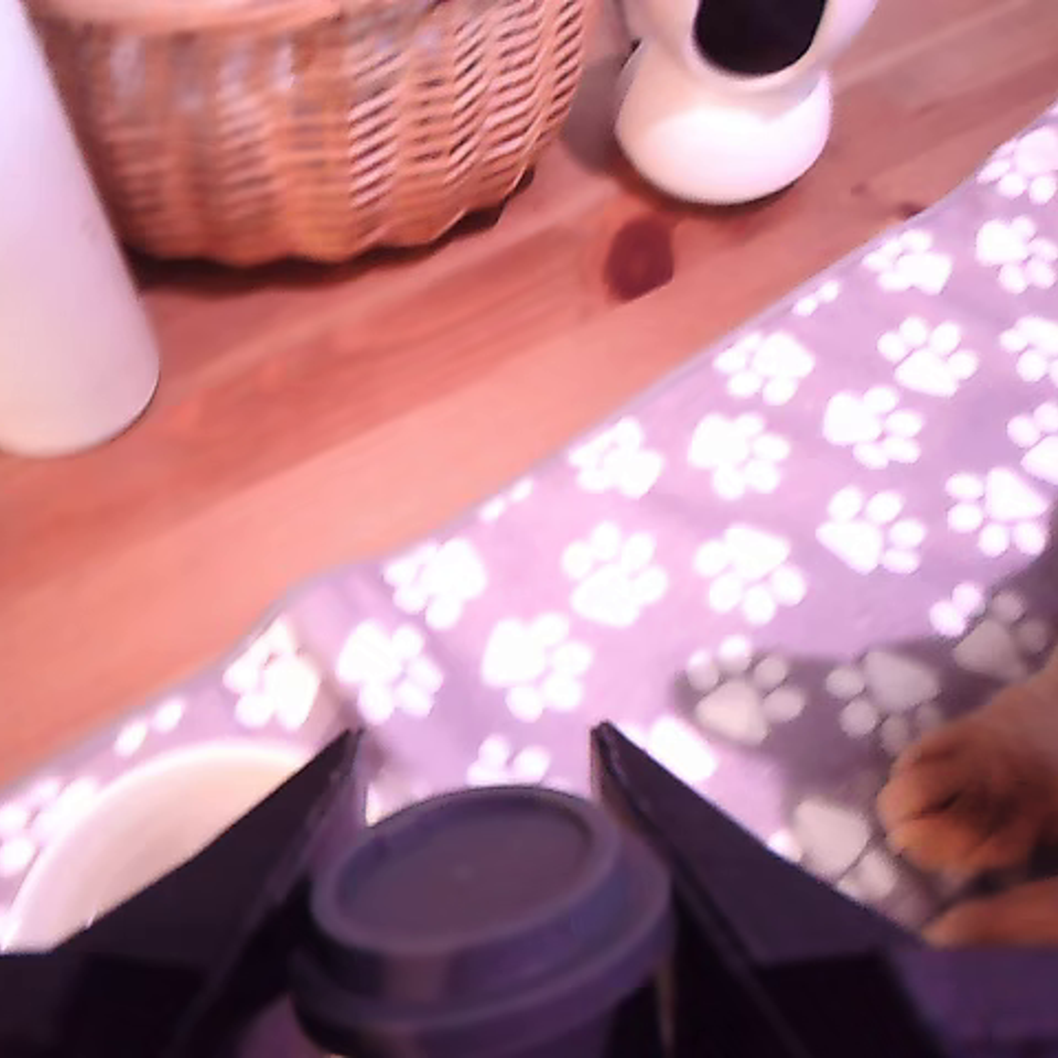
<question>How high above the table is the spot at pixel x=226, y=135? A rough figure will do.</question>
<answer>Its height is 8 cm.</answer>
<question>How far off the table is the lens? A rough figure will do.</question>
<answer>The camera is at 28 cm.</answer>
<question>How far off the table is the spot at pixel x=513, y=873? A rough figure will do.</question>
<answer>Its height is 19 cm.</answer>
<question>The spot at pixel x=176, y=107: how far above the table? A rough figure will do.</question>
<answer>Its height is 9 cm.</answer>
